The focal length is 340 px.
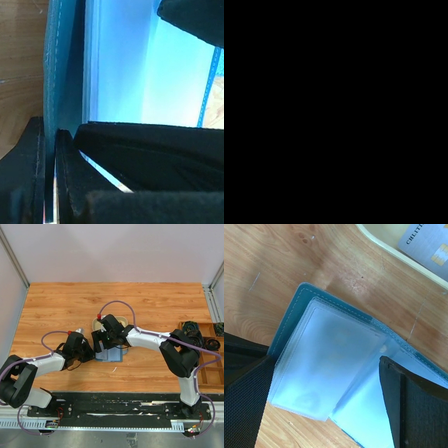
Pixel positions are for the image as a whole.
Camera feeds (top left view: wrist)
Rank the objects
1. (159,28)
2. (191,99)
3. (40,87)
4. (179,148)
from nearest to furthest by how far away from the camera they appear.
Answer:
(179,148)
(40,87)
(159,28)
(191,99)

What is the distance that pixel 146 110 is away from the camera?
0.195 meters

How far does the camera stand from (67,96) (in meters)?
0.123

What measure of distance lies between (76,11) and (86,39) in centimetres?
1.1

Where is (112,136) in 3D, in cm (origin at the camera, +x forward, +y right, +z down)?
(10.3, 0.0, 0.7)

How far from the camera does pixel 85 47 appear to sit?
0.390 feet

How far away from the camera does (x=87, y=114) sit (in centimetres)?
12.7

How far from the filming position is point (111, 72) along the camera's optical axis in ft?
0.458

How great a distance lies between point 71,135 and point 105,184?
46 millimetres

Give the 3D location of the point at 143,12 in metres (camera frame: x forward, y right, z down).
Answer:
(0.160, 0.014, -0.047)

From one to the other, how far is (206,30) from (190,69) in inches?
1.99

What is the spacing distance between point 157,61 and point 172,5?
0.038 meters

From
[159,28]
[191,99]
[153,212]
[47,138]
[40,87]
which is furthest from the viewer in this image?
[191,99]

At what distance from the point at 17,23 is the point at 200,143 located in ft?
0.273

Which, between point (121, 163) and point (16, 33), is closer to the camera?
point (121, 163)

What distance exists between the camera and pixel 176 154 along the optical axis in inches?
3.58

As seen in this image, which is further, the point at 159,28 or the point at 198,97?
the point at 198,97

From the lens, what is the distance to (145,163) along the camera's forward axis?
10.1cm

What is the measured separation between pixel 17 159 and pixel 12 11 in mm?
60

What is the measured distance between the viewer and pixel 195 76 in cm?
21.9

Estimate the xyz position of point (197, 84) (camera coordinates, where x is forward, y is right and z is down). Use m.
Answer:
(0.223, 0.053, -0.018)

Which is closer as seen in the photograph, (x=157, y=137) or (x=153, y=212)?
(x=153, y=212)

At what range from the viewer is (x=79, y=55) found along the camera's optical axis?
4.75 inches
